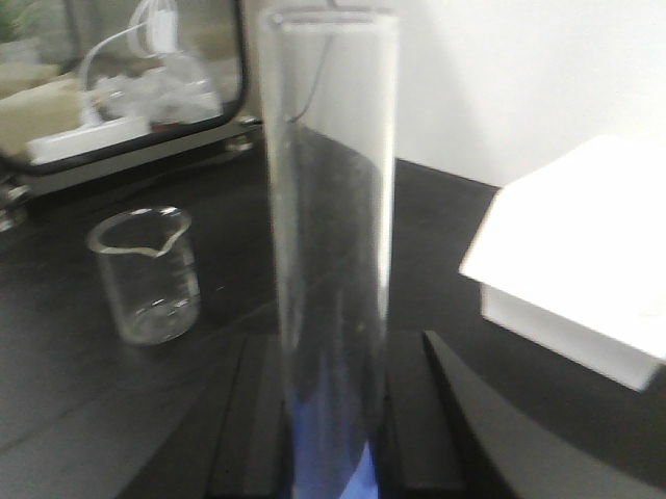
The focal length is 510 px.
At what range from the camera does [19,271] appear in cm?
60.7

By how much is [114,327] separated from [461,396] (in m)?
0.484

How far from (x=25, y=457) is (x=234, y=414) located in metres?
0.374

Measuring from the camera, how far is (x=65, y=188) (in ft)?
2.558

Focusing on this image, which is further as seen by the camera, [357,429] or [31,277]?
[31,277]

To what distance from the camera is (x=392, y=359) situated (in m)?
0.097

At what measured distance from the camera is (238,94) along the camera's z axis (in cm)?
88.1

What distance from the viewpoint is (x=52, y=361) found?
18.18 inches

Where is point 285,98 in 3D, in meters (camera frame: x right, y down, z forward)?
(-0.007, -0.020, 0.077)

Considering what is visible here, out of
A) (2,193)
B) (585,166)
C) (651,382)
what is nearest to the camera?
(651,382)

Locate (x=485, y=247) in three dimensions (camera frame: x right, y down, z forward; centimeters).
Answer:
(12.8, 1.2, 42.5)

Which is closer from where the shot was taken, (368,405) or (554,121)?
(368,405)

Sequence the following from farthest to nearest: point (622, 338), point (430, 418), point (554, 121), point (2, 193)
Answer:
point (2, 193)
point (554, 121)
point (622, 338)
point (430, 418)

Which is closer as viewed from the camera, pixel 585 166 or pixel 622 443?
pixel 622 443

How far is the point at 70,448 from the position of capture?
375 mm

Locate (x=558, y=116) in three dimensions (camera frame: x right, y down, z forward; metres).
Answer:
(0.268, -0.139, 0.609)

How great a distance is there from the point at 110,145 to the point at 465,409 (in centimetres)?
77.6

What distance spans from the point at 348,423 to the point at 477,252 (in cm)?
35.5

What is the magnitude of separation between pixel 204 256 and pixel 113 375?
8.22 inches

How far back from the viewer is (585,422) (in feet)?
1.227

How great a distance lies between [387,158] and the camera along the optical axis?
0.267 feet

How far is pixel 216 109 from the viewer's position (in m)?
0.869

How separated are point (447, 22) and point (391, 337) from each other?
0.667m
